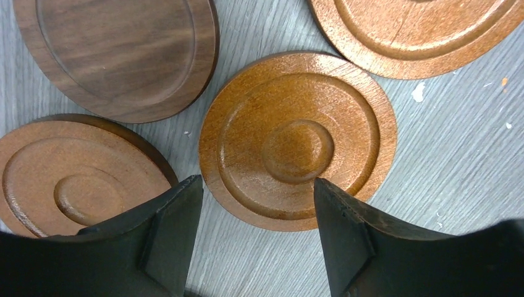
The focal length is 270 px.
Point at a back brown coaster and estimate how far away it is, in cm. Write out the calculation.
Pixel: (409, 39)
Endpoints: (329, 39), (502, 39)
Size in the image = 502 - 329 = 173 px
Physical size ≈ 8.2 cm
Depth = focal length × physical size / size in the image = 270 × 8.2 / 173 = 12.8 cm
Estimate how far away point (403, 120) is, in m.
0.153
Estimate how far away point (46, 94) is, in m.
0.140
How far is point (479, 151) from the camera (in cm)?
16.4
